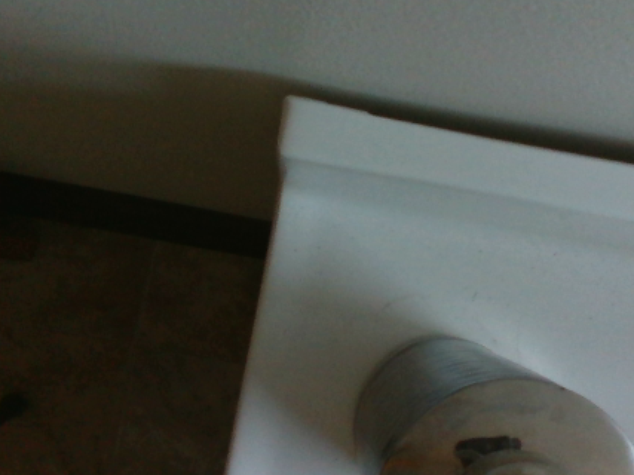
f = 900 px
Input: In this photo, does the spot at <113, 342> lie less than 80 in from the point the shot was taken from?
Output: Yes.
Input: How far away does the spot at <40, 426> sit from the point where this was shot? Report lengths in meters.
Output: 1.142 m.
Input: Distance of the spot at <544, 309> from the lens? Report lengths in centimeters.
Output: 30.1 cm.
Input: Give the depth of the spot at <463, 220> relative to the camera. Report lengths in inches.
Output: 11.4 in.
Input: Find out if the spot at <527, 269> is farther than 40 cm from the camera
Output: No.
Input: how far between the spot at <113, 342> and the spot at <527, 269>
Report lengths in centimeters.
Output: 90.8 cm.
